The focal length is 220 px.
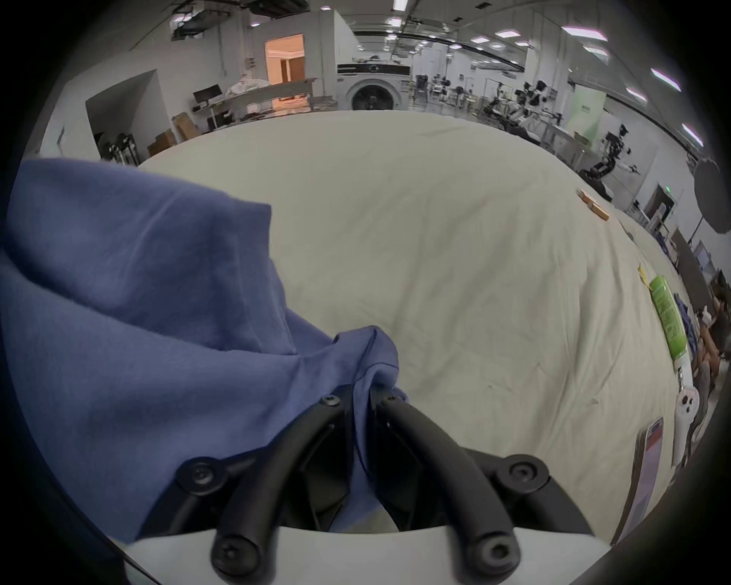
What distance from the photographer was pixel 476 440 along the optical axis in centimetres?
9.2

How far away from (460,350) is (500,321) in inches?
1.60

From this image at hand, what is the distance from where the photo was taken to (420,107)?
4231 millimetres

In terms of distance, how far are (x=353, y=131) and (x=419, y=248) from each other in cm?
35.9

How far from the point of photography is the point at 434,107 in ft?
14.240

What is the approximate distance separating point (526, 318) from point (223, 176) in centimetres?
41.9

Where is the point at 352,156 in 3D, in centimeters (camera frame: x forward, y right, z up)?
(27.3, -2.0, 19.8)

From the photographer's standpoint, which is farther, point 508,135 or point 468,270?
point 508,135

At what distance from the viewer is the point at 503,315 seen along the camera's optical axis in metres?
0.134

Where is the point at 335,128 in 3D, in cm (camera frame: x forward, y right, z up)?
(38.1, -6.7, 35.9)

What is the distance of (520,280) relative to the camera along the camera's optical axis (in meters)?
0.151

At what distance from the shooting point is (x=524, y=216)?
206 millimetres

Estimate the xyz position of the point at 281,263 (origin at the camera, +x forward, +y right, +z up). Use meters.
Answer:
(0.158, -0.065, 0.023)

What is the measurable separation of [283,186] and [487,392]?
27.8 cm

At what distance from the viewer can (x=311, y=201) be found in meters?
0.203

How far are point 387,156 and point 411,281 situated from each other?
228 millimetres

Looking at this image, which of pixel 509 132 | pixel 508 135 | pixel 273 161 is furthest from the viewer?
pixel 509 132

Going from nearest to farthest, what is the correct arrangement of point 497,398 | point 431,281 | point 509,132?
point 497,398, point 431,281, point 509,132

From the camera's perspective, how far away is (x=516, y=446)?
8.5 centimetres

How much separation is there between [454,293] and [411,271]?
0.114 ft

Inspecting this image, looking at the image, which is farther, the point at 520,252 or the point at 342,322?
the point at 520,252

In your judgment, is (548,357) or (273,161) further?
(273,161)

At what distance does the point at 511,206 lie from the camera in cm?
21.6
